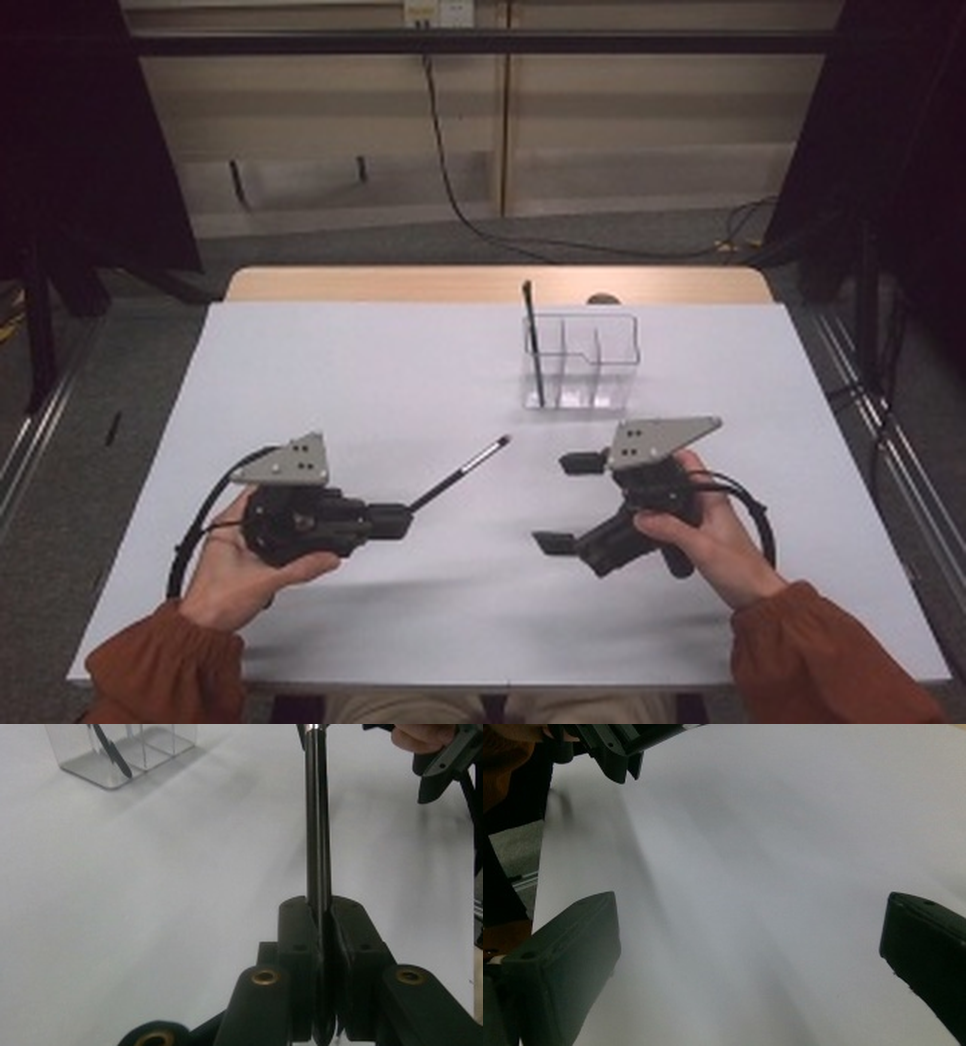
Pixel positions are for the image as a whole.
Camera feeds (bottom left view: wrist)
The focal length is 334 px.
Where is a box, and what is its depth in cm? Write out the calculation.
Position in the image: (126, 749)
Endpoints: (54, 754), (181, 754)
Size in the image = 181 - 54 = 127 px
Actual size ≈ 10.9 cm
Distance from the camera = focal length × actual size / size in the image = 334 × 10.9 / 127 = 28.7 cm
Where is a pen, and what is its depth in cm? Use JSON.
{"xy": [316, 818], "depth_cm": 10.9}
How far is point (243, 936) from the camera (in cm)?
21.1
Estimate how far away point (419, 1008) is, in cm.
6.1
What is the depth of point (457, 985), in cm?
22.0
